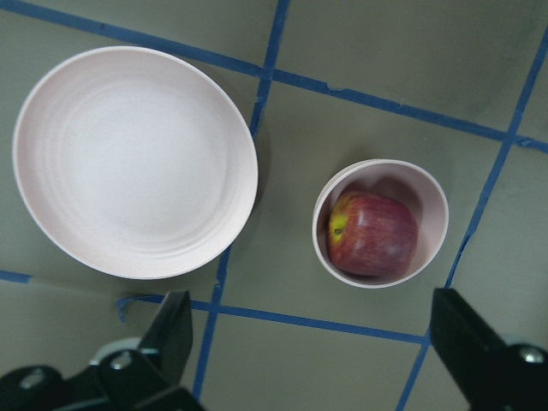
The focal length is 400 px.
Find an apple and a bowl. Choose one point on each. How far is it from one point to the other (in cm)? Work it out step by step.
Apple: pixel (372, 230), depth ≈ 33.1 cm
Bowl: pixel (400, 180), depth ≈ 36.5 cm
Offset across the image ≈ 5.5 cm
Depth offset = 36.5 − 33.1 = 3.4 cm
Total distance = √(offset across the image² + depth offset²) = √(5.5² + 3.4²) = 6.5 cm
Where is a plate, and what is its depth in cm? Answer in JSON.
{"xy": [135, 156], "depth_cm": 35.6}
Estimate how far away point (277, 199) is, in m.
0.386
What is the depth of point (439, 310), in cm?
13.7
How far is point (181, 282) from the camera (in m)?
0.401
